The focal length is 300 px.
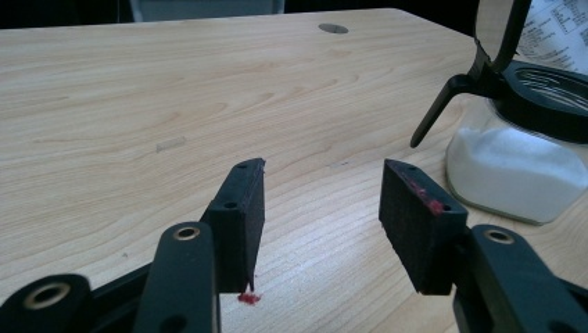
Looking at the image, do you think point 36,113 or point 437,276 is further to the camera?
point 36,113

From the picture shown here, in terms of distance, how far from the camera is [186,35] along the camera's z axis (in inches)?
15.27

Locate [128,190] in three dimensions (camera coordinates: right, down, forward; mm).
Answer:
(-103, 15, 186)

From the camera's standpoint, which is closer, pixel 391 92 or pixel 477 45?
pixel 477 45

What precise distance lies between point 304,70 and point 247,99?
0.321 ft

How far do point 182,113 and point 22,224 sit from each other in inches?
5.21

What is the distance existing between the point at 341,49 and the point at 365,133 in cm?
20.3

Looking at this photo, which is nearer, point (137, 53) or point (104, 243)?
point (104, 243)

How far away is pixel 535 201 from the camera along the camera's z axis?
19.2 centimetres

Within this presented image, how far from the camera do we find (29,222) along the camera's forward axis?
16.1 centimetres

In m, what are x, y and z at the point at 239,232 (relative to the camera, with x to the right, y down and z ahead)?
(-0.013, 0.016, 0.073)

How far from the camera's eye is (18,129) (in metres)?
0.215

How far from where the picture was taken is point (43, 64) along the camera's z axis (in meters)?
0.287

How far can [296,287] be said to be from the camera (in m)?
0.152

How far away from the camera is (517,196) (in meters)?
0.193

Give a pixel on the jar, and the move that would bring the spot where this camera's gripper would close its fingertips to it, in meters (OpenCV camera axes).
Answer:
(516, 167), offset (0.127, -0.007, 0.070)

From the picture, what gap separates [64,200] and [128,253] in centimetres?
5.8

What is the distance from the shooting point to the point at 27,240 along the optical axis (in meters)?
0.154
